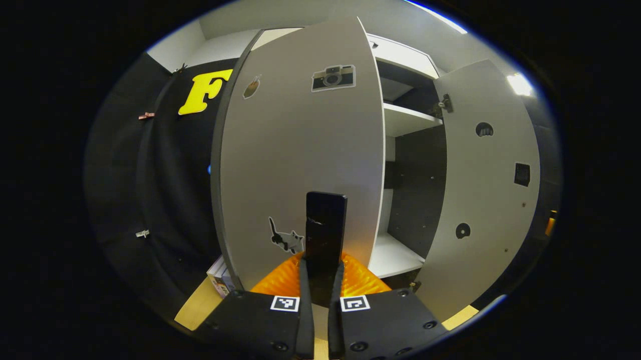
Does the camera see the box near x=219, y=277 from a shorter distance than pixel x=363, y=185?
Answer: No.
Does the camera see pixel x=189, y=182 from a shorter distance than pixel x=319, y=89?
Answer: No.
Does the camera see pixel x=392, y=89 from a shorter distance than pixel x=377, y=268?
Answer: No.
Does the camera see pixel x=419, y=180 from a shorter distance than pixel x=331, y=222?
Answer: No.
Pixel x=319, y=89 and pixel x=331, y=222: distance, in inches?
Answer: They're about 6 inches apart.
